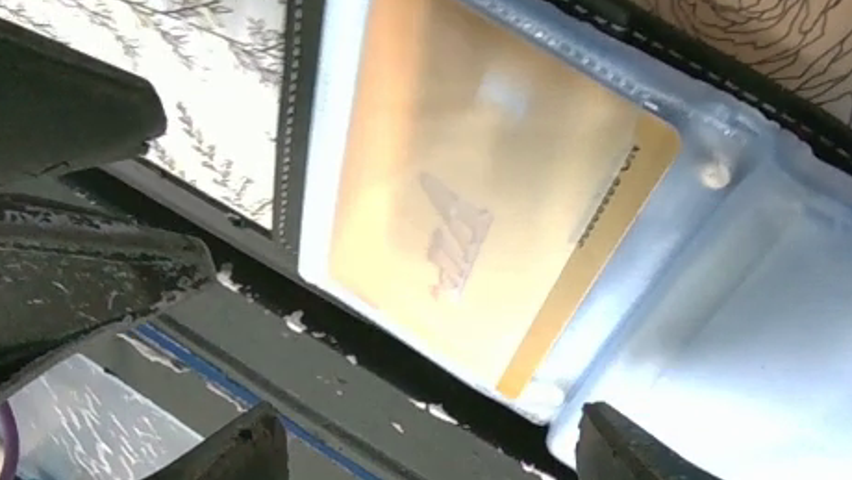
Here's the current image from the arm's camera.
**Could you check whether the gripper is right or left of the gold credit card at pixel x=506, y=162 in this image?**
left

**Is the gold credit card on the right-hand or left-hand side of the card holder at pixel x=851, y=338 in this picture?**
left

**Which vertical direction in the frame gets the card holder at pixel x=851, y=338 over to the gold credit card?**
up

